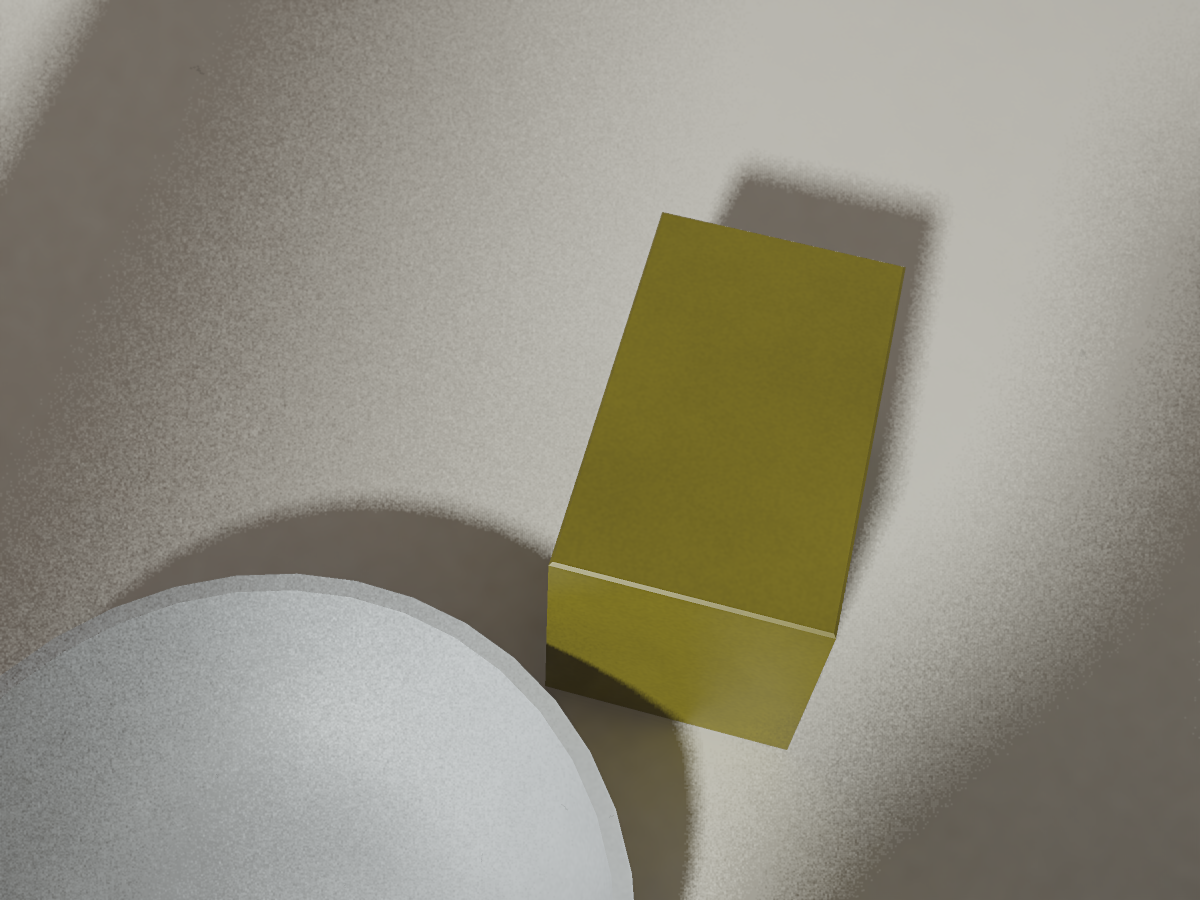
true distance the surface at 527,197 to the block at 723,482: 11.5 centimetres.
lens-to-block at 723,482 distance: 21.4 centimetres.
the surface at 527,197 distance from lens: 30.6 centimetres.
the surface at 745,570 depth from viewpoint: 20.6 centimetres.
camera-to-surface at 856,578 distance: 25.9 centimetres.
the surface at 872,382 distance from the surface at 308,17: 18.2 centimetres.
